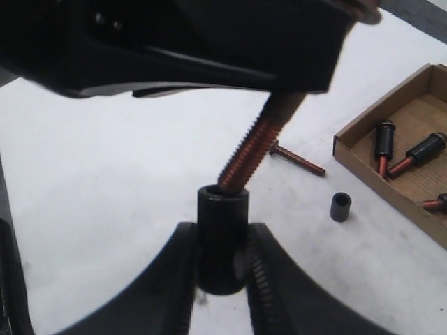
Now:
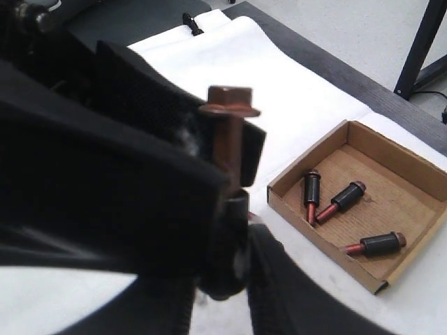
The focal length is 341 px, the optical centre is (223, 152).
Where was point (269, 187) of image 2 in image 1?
[336, 137]
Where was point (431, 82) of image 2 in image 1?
out of view
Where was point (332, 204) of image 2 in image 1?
[408, 157]
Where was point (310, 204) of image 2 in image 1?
[382, 156]
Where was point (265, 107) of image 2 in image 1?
hidden
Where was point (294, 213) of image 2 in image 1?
[364, 165]
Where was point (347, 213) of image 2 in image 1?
[424, 168]
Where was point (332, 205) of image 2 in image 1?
[407, 158]
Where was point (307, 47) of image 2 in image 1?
out of view
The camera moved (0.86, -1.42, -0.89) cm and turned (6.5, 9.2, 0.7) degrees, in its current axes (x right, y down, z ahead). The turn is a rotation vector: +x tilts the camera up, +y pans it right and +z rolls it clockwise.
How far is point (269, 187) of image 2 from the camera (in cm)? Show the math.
In image 1: (336, 137)
Lens distortion: small
With the camera's turn undone = (336, 137) rotated by (-6.5, -9.2, -0.7) degrees = (278, 175)
Disparity in y = 175 - 187 = -12 px
Pixels from centre = 175 - 152 = 23 px
Depth = (focal length × move down - pixels from centre × move ahead) / disparity = (341 × (-1.42) - 23 × (-0.89)) / (-12) = (-484.22 - (-20.47)) / (-12) = -463.75 / (-12) = 38.6 cm
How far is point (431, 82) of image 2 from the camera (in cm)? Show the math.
In image 1: out of view, so can't triangulate
Depth ≈ 162.0 cm
